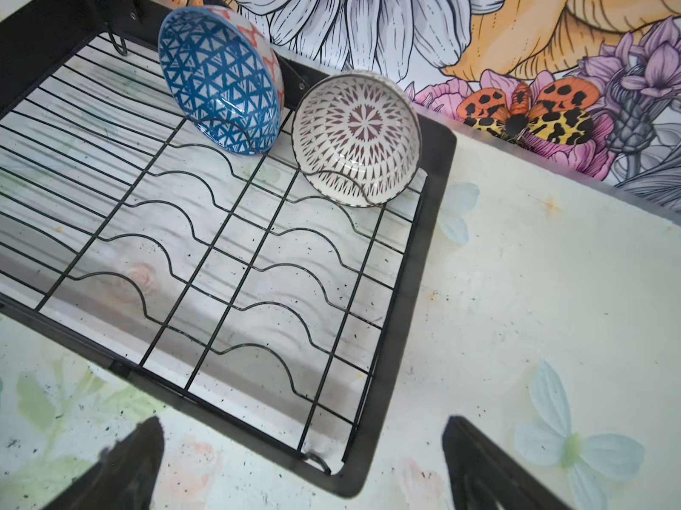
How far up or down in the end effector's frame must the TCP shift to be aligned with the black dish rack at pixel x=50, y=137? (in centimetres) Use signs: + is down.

-7

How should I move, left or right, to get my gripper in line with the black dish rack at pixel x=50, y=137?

left

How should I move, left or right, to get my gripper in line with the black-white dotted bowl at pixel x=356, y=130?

right

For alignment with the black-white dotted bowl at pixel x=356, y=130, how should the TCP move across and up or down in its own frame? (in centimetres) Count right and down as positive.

5, -8

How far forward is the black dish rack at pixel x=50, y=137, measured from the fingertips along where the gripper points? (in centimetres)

25

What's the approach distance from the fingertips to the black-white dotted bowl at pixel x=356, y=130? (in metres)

0.24

